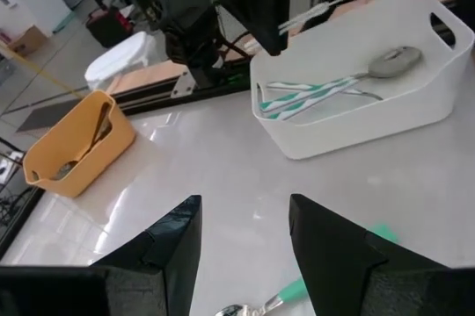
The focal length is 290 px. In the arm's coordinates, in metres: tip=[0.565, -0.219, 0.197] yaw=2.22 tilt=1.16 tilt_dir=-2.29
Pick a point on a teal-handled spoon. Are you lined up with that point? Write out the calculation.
Teal-handled spoon: pixel (284, 294)
Where the gripper would land if lowered straight down: below the image
Error right in the image ≈ -0.026 m
Error up in the image ≈ 0.030 m
Image right, in the arm's axes = (cos(yaw), sin(yaw)) = (cos(2.22), sin(2.22)) = (-0.605, 0.797)
Image up, in the arm's axes = (-sin(yaw), cos(yaw)) = (-0.797, -0.605)
Move = error right × image right + error up × image up = -0.026 × (-0.605, 0.797) + 0.030 × (-0.797, -0.605) = (-0.008, -0.039) m
Goal = tip + move = (0.565, -0.219) + (-0.008, -0.039) = (0.557, -0.258) m
Length of the move = √((-0.008)² + (-0.039)²) = 0.040 m
Lined up (within 0.02 m)? 0.040 ≥ 0.02, so no
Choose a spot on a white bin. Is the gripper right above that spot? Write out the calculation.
White bin: pixel (345, 123)
Where the gripper would land if lowered straight down: below the image
Error right in the image ≈ 0.074 m
Error up in the image ≈ 0.165 m
Image right, in the arm's axes = (cos(yaw), sin(yaw)) = (cos(2.22), sin(2.22)) = (-0.605, 0.797)
Image up, in the arm's axes = (-sin(yaw), cos(yaw)) = (-0.797, -0.605)
Move = error right × image right + error up × image up = 0.074 × (-0.605, 0.797) + 0.165 × (-0.797, -0.605) = (-0.176, -0.041) m
Goal = tip + move = (0.565, -0.219) + (-0.176, -0.041) = (0.389, -0.260) m
Length of the move = √((-0.176)² + (-0.041)²) = 0.181 m
Lined up (within 0.02 m)? 0.181 ≥ 0.02, so no
